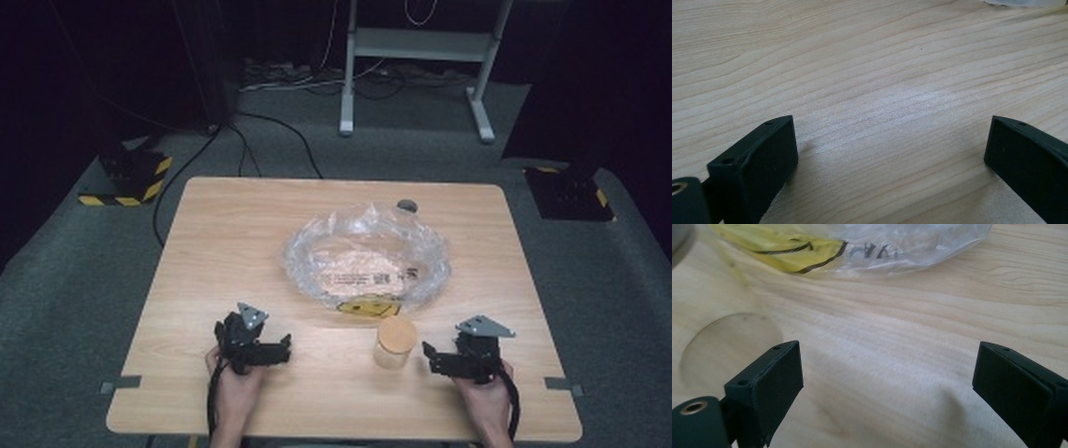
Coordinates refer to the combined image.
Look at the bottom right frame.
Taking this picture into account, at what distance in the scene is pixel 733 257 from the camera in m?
0.179

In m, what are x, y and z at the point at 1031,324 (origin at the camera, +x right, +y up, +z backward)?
(0.107, 0.007, -0.134)

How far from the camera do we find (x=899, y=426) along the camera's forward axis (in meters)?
0.104

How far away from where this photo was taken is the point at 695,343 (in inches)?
5.26

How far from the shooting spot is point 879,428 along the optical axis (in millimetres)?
104

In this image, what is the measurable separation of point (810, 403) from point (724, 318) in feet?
0.303

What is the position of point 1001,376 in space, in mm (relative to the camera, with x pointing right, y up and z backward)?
(48, -15, -74)

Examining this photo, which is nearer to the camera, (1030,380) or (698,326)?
(1030,380)

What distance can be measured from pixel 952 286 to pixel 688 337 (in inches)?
7.47

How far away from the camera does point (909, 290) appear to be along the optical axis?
0.152 metres

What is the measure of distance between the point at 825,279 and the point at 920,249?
2.98 inches

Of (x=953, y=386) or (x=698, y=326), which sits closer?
(x=953, y=386)

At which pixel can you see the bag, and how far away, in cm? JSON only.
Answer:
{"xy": [868, 245], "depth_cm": 16.8}

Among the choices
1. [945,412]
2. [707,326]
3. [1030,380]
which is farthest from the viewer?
[707,326]

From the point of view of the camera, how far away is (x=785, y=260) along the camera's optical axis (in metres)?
0.154

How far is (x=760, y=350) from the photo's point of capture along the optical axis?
130 millimetres

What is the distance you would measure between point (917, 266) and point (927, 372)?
80mm

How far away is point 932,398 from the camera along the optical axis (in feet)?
0.365

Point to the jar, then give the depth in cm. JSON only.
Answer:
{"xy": [722, 345], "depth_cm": 13.2}
